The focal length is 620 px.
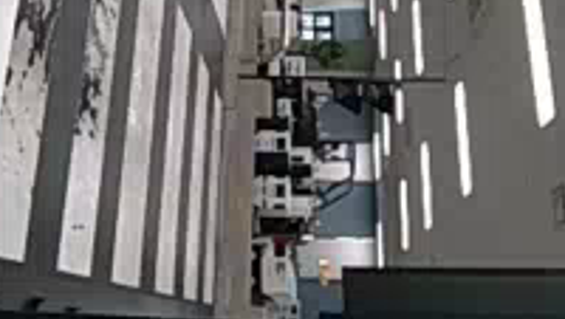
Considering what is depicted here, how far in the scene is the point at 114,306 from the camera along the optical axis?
334.0 cm

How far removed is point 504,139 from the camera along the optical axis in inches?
198.26

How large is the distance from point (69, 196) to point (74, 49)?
2.211ft

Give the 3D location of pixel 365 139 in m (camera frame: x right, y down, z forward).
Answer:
(0.981, -0.252, 7.648)

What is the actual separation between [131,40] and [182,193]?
1689mm

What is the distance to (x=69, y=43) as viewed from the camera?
2.63 m

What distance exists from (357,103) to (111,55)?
477.2 centimetres

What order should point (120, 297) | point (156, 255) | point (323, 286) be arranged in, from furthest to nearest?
point (323, 286) → point (156, 255) → point (120, 297)

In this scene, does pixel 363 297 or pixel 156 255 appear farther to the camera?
pixel 156 255

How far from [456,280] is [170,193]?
3134mm

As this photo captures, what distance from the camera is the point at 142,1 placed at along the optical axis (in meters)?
3.75

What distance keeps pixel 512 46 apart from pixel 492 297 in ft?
11.90

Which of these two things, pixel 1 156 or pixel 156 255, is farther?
pixel 156 255

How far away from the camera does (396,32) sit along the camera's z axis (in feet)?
24.38

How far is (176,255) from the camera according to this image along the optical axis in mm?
4710

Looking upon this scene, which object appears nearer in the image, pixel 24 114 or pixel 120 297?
pixel 24 114

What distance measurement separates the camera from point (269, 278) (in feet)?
25.22

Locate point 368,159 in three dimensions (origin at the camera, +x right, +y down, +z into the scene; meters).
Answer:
(1.009, -0.012, 7.634)

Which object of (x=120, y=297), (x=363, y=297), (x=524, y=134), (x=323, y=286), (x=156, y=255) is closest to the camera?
(x=363, y=297)

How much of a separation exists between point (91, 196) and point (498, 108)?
3470 mm

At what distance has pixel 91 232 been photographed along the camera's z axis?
9.692ft

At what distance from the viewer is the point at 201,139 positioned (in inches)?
221.96

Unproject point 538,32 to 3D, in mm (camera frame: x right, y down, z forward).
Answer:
(1734, -882, 4398)
